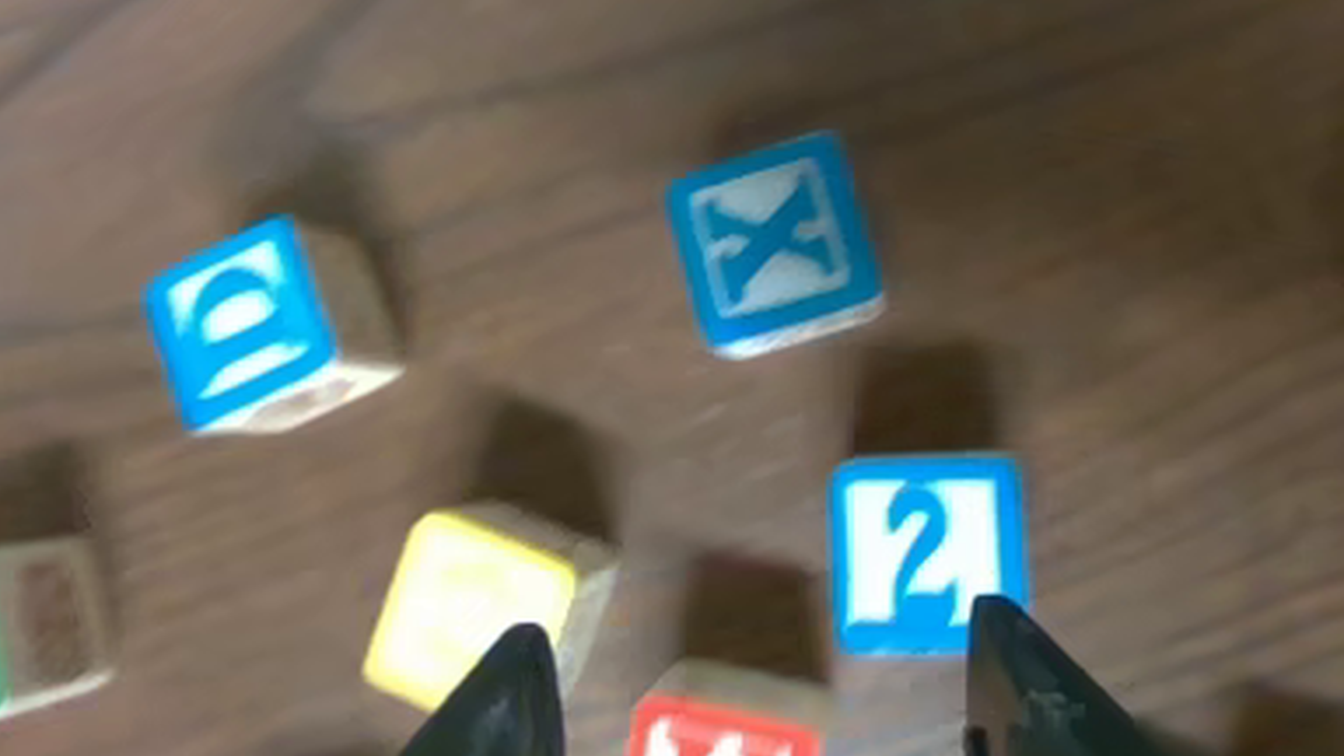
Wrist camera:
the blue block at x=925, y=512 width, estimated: 0.030 metres.
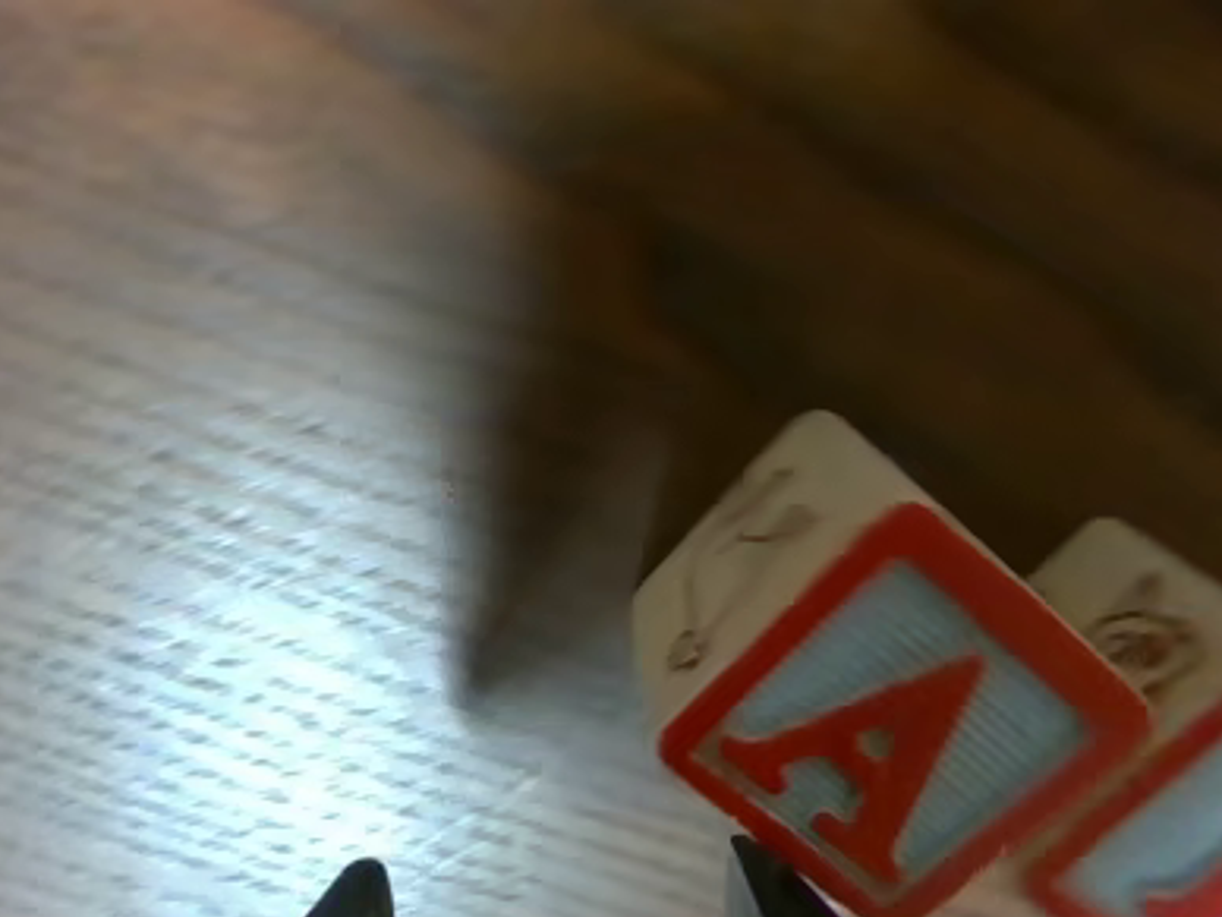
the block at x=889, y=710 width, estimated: 0.029 metres.
